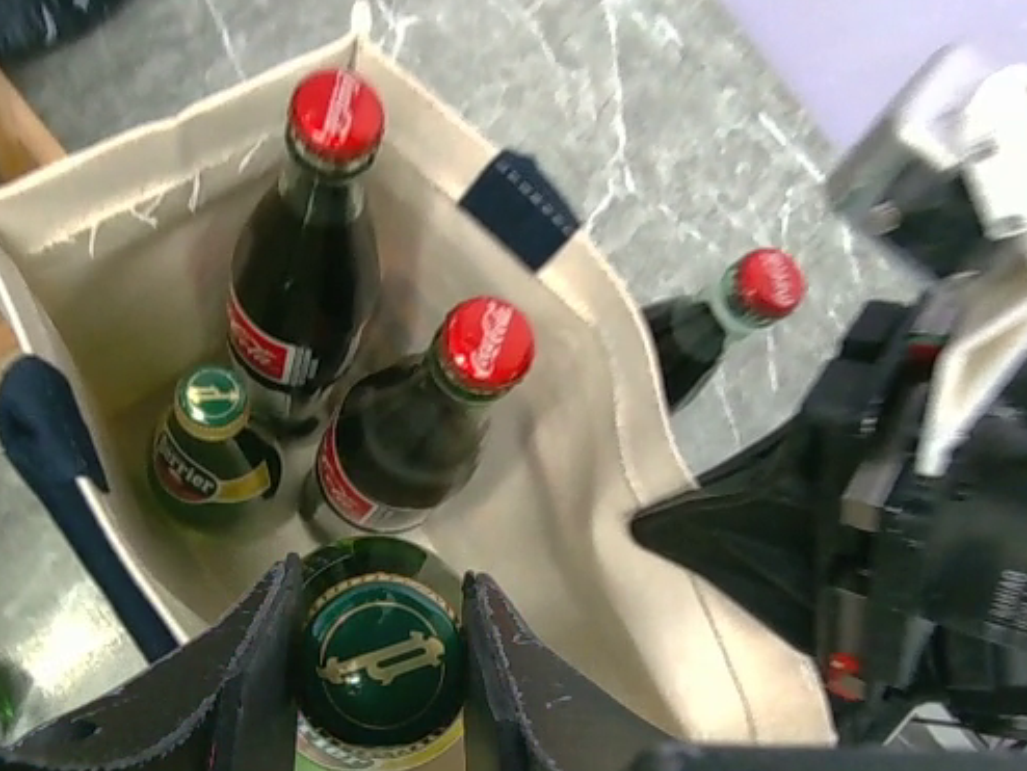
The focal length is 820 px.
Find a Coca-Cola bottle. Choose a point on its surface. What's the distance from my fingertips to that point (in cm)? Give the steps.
Where the fingertips would meet: at (391, 588), depth ≈ 14.9 cm
Coca-Cola bottle: at (304, 258), depth ≈ 28.9 cm
Ahead = object depth - fingertip depth = 28.9 - 14.9 = 14.0 cm
Right of the fingertips ≈ -3.6 cm
Down from the fingertips ≈ -10.0 cm
Total distance = sqrt(ahead^2 + right^2 + down^2) = sqrt(14.0^2 + (-3.6)^2 + (-10.0)^2) = 17.6 cm
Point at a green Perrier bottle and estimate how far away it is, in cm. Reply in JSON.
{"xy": [381, 657], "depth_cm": 10.0}
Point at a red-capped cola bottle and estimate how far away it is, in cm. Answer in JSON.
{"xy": [761, 289], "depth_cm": 30.1}
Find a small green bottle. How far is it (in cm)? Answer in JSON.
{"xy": [215, 466], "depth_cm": 34.7}
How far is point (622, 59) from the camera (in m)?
0.613
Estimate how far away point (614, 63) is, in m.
0.610
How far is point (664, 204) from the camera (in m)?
0.597
